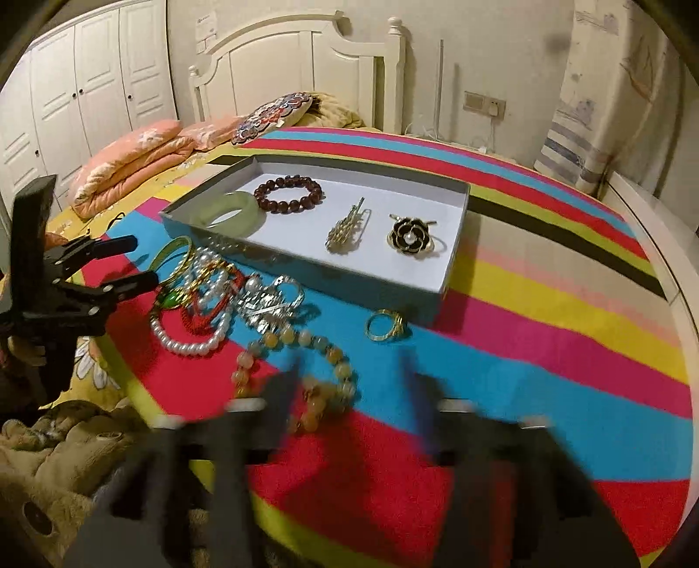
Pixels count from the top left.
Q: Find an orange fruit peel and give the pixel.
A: I can't find the orange fruit peel in this picture.
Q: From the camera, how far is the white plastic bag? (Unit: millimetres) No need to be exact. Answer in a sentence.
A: I can't find the white plastic bag in this picture.
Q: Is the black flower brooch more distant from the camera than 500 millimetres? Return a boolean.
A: false
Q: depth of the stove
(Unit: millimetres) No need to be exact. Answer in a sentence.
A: This image doesn't seem to have a stove in it.
